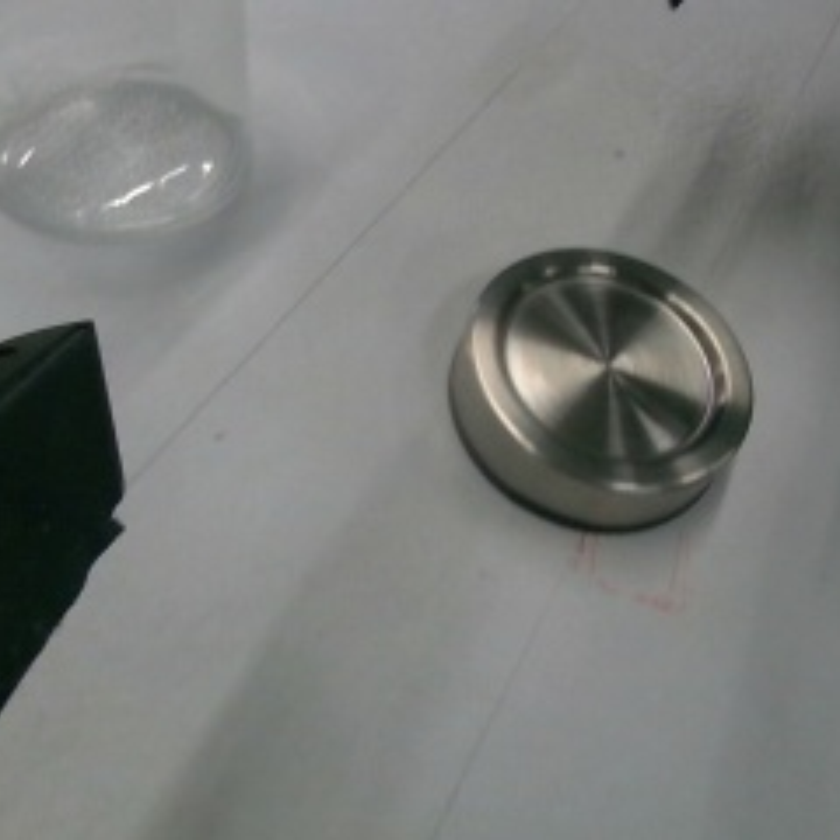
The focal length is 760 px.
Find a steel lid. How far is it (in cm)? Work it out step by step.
Position in the image: (600, 379)
Opposite edges: (469, 326), (729, 456)
Size in pixels = sqrt((729 - 469)^2 + (456 - 326)^2) = 291 px
Real size ≈ 6.7 cm
Distance from the camera = focal length * real size / size in pixels = 760 * 6.7 / 291 = 17.5 cm
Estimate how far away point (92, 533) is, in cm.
8.0
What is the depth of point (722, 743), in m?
0.158
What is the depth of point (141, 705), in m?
0.143
